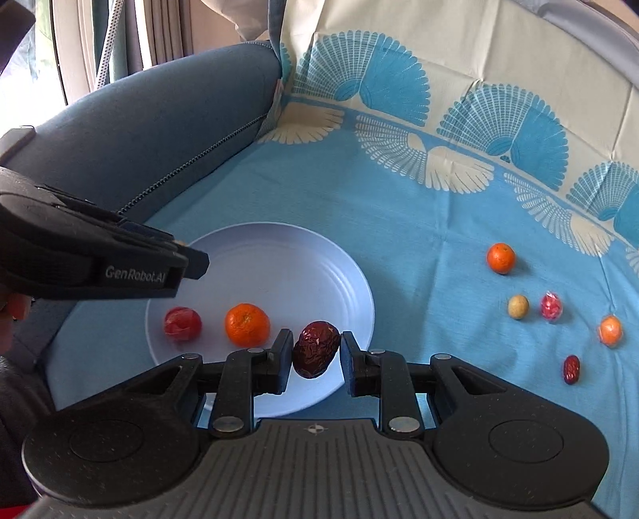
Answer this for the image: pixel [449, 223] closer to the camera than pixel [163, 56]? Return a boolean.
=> true
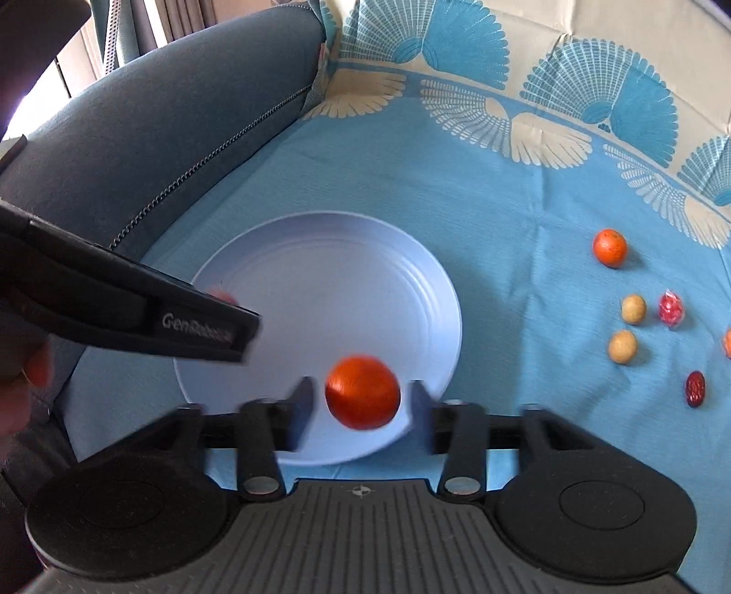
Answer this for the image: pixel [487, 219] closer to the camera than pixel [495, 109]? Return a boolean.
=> true
